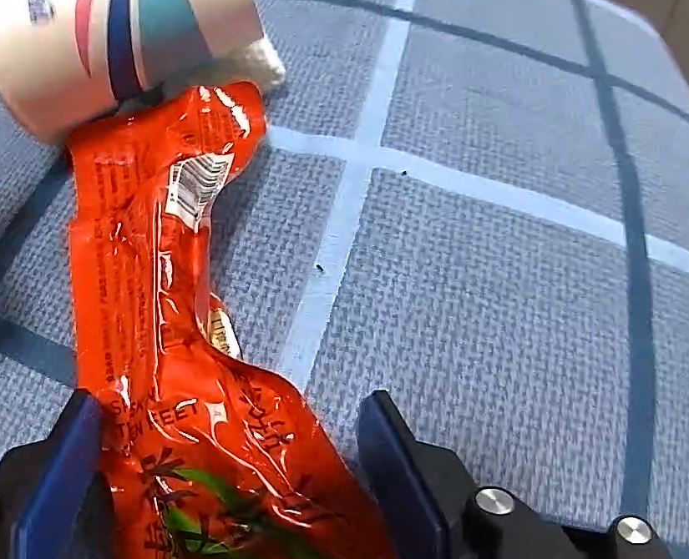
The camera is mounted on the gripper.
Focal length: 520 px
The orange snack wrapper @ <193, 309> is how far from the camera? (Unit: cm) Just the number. 11.4
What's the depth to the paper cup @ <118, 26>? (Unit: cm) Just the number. 13.0
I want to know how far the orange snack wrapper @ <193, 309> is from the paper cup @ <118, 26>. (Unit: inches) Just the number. 3.6
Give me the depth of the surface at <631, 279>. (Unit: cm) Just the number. 16.0
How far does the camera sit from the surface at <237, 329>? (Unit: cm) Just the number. 14.0
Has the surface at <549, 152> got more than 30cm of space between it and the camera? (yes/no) no
